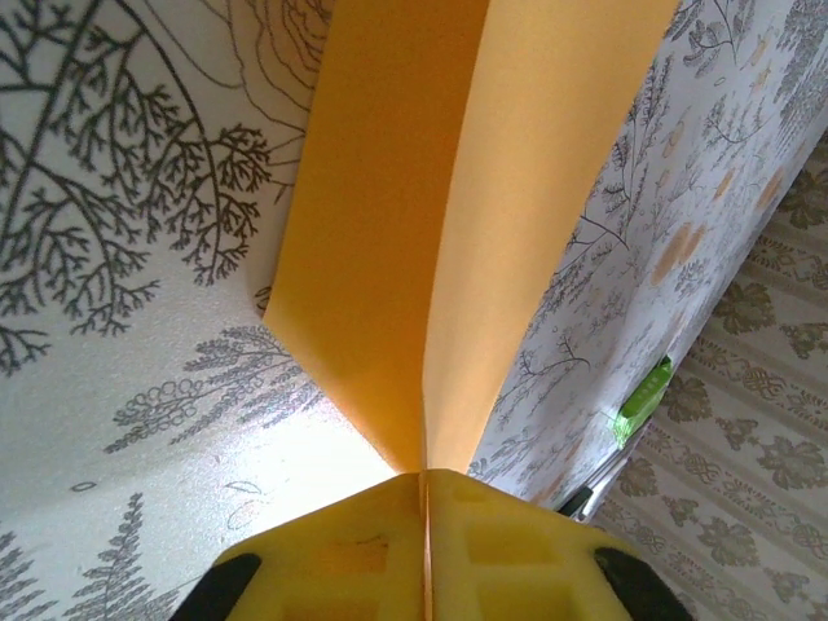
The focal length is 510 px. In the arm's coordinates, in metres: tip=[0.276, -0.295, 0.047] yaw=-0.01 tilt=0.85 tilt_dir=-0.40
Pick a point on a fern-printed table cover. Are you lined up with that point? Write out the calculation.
Fern-printed table cover: pixel (164, 432)
Where the gripper would land if lowered straight down: (321, 404)
Gap right in the image ≈ -0.028 m
Gap up in the image ≈ 0.020 m (measured parallel to the ground, though from here the point appears below the landing spot)
Image right, in the arm's axes = (cos(yaw), sin(yaw)) = (cos(-0.01), sin(-0.01)) = (1.000, -0.010)
Image up, in the arm's axes = (-sin(yaw), cos(yaw)) = (0.010, 1.000)
Move = gap right · image right + gap up · image up = -0.028 · (1.000, -0.010) + 0.020 · (0.010, 1.000) = (-0.028, 0.020) m
New position = tip + move = (0.276, -0.295) + (-0.028, 0.020) = (0.248, -0.275) m
Length of the move = √((-0.028)² + 0.020²) = 0.034 m
Lined up (within 0.02 m)? 0.034 ≥ 0.02, so no
